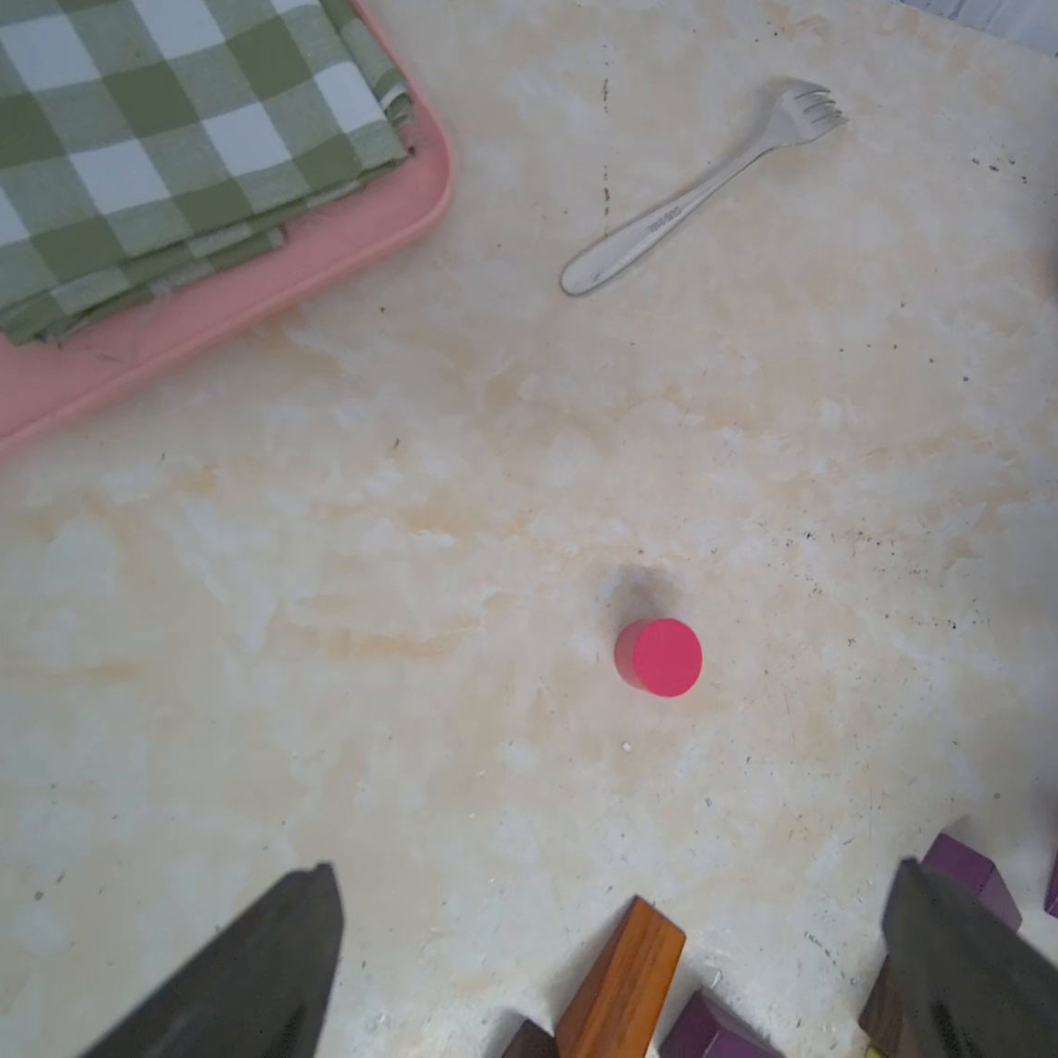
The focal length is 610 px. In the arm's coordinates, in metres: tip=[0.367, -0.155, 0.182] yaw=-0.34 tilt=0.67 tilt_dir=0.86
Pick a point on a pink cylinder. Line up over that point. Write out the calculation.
Pink cylinder: at (657, 659)
Going straight down, the gripper lands at: (486, 730)
Offset right in the image ~ 0.064 m
Offset up in the image ~ 0.027 m
Image right, in the arm's axes = (cos(yaw), sin(yaw)) = (cos(-0.34), sin(-0.34)) = (0.943, -0.333)
Image up, in the arm's axes = (-sin(yaw), cos(yaw)) = (0.333, 0.943)
Move = offset right * image right + offset up * image up = 0.064 * (0.943, -0.333) + 0.027 * (0.333, 0.943) = (0.069, 0.004) m
Goal = tip + move = (0.367, -0.155) + (0.069, 0.004) = (0.436, -0.151) m
Length of the move = sqrt(0.069**2 + 0.004**2) = 0.069 m
Lined up before moving (within 0.02 m)? 0.069 >= 0.02, so no
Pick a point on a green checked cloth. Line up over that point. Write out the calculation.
Green checked cloth: at (95, 119)
Going straight down, the gripper lands at: (486, 730)
Offset right in the image ~ -0.153 m
Offset up in the image ~ 0.219 m
Image right, in the arm's axes = (cos(yaw), sin(yaw)) = (cos(-0.34), sin(-0.34)) = (0.943, -0.333)
Image up, in the arm's axes = (-sin(yaw), cos(yaw)) = (0.333, 0.943)
Move = offset right * image right + offset up * image up = -0.153 * (0.943, -0.333) + 0.219 * (0.333, 0.943) = (-0.071, 0.257) m
Goal = tip + move = (0.367, -0.155) + (-0.071, 0.257) = (0.296, 0.102) m
Length of the move = sqrt((-0.071)**2 + 0.257**2) = 0.267 m
Lined up before moving (within 0.02 m)? 0.267 >= 0.02, so no
